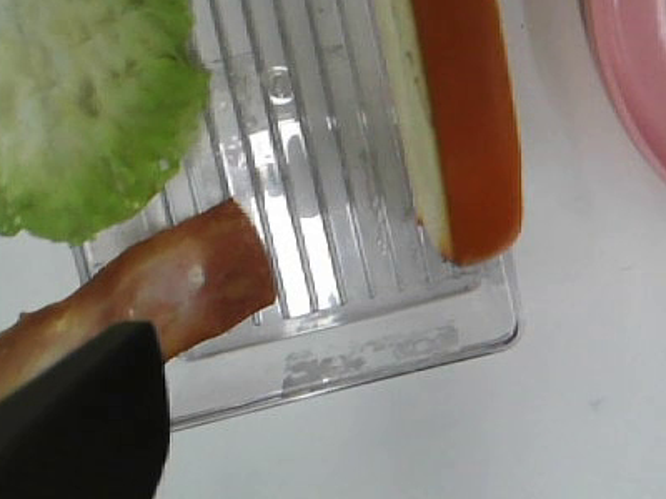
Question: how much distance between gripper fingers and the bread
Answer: 7.0 cm

